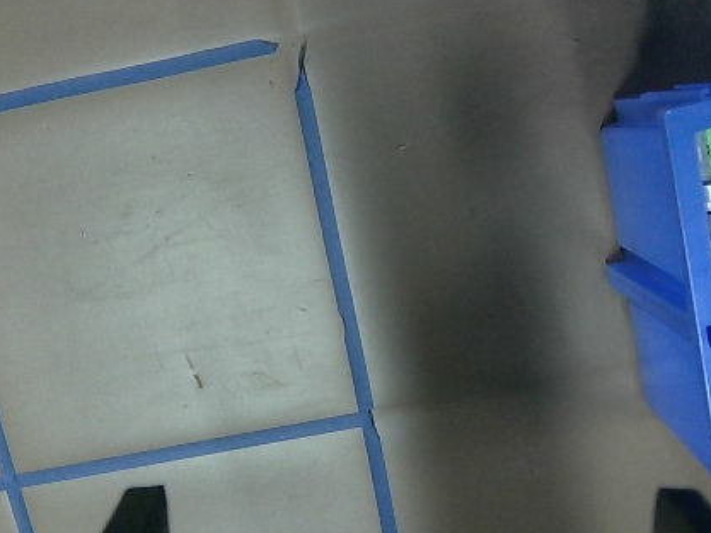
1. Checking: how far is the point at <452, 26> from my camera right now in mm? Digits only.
457
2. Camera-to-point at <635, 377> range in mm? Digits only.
499
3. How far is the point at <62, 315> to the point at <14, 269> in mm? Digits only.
41
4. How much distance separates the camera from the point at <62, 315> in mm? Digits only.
493
